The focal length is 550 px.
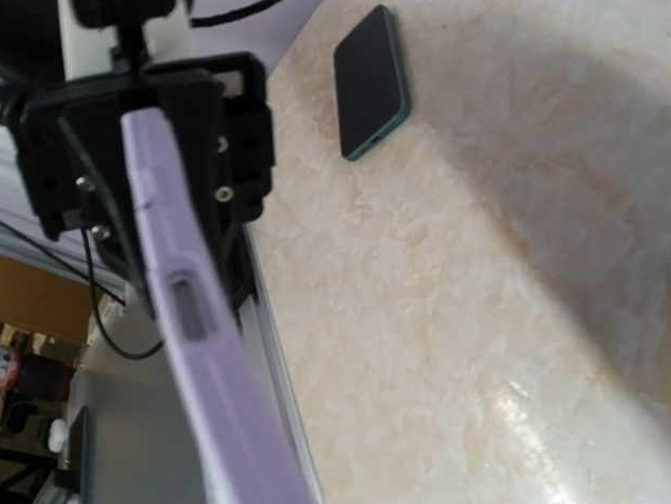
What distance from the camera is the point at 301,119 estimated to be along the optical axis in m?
0.528

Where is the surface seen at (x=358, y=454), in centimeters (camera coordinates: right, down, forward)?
(1.4, 11.9, 31.0)

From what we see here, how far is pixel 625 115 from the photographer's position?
24.5cm

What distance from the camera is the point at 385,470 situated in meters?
0.290

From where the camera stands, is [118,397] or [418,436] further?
[118,397]

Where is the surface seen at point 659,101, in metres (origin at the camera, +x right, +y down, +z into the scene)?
(0.153, -0.071, 0.232)

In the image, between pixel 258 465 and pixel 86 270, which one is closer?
pixel 258 465

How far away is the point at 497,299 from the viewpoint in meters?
0.272

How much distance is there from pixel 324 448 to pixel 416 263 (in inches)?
5.15

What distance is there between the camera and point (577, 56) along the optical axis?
0.923 ft

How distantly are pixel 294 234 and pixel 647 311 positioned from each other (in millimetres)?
303

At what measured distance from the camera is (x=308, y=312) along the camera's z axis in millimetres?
402

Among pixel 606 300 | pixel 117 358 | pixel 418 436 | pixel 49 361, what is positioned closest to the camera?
pixel 606 300

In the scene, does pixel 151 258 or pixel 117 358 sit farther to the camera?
pixel 117 358

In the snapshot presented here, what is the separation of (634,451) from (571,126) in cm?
16.4

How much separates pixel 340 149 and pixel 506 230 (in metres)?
0.201

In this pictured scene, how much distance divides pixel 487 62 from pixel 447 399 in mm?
214

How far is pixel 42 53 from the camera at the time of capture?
0.224 m

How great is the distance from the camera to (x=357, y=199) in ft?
1.320

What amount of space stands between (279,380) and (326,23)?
0.385 meters

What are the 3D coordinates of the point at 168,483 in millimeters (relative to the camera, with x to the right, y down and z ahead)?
(-157, 217, 479)

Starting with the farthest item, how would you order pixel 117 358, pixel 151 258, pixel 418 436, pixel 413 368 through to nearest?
pixel 117 358 > pixel 413 368 > pixel 418 436 > pixel 151 258

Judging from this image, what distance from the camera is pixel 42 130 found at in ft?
0.579
